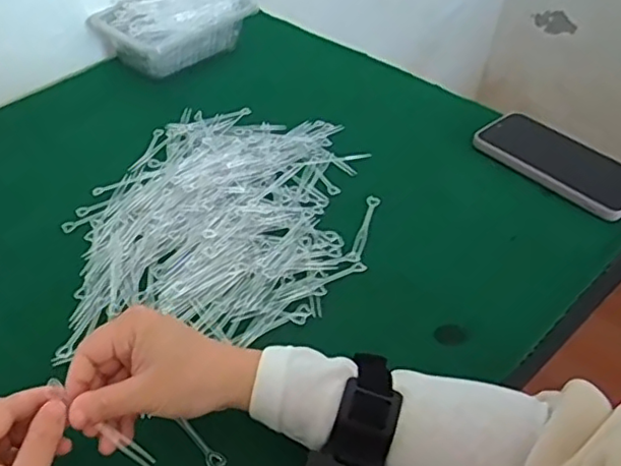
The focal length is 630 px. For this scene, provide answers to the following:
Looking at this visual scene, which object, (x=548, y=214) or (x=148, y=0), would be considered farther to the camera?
(x=148, y=0)

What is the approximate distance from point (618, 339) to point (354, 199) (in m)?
1.014

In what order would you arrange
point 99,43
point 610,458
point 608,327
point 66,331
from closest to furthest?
1. point 610,458
2. point 66,331
3. point 99,43
4. point 608,327

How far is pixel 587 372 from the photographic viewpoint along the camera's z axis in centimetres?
139.6

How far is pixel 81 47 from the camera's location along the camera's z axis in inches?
29.23

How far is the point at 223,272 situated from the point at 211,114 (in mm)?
245

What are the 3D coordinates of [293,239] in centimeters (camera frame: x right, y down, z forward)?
(-1.7, 0.6, 56.7)

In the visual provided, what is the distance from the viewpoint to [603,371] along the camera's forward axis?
139.6cm

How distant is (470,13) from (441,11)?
0.069m

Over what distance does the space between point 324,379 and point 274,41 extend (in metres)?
0.527

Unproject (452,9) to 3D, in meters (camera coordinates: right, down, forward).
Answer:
(0.299, -0.479, 1.449)

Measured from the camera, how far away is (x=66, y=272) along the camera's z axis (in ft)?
1.706

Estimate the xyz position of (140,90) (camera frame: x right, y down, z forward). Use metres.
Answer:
(-0.201, -0.169, 0.734)

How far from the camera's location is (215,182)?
60.0cm

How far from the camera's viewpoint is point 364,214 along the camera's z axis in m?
0.599

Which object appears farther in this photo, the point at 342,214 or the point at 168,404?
the point at 342,214

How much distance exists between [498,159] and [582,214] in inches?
3.72

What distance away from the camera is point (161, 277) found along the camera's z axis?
1.715ft

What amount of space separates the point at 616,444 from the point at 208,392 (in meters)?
0.221

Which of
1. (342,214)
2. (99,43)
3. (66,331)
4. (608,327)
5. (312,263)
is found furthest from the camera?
(608,327)

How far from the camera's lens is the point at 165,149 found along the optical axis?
2.126 ft

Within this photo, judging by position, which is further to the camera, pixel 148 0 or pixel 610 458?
pixel 148 0

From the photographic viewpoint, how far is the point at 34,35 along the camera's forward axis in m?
0.682
